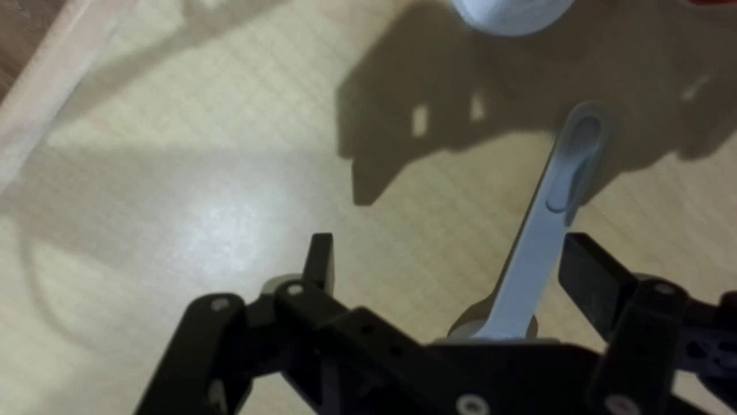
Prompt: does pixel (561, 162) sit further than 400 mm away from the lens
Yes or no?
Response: No.

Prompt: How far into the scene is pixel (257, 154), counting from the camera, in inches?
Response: 7.0

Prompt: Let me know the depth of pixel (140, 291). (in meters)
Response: 0.203

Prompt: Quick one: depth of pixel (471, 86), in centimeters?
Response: 16.7

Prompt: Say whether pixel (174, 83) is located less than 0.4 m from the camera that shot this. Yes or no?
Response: Yes.

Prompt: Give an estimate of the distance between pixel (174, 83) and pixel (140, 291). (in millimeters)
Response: 102

